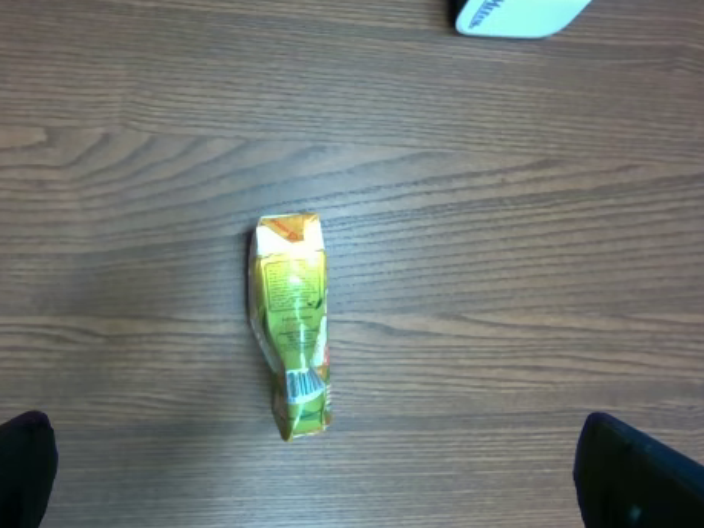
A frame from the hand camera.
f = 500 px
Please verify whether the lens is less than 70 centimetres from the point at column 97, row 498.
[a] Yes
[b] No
a
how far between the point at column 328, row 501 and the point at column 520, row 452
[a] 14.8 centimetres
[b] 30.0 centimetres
a
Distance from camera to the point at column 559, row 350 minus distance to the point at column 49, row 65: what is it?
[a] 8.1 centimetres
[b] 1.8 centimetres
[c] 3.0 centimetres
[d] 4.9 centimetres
a
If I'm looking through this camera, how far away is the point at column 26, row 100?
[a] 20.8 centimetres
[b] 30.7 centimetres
b
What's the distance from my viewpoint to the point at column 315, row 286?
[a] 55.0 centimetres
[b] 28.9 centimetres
b
